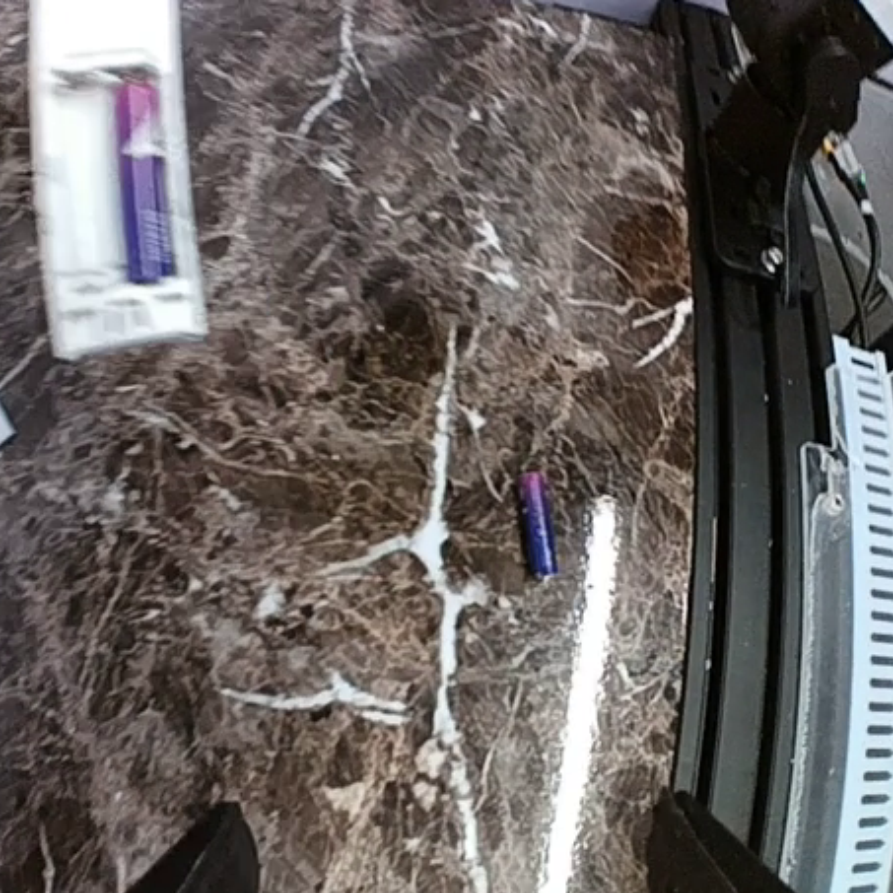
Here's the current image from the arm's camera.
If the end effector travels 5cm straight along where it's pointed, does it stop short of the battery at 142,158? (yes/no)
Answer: yes
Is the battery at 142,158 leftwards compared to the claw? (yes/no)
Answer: yes
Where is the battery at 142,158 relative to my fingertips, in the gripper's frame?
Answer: 6.1cm left; 9.7cm up; 6.8cm forward
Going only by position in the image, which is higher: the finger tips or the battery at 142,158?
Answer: the battery at 142,158
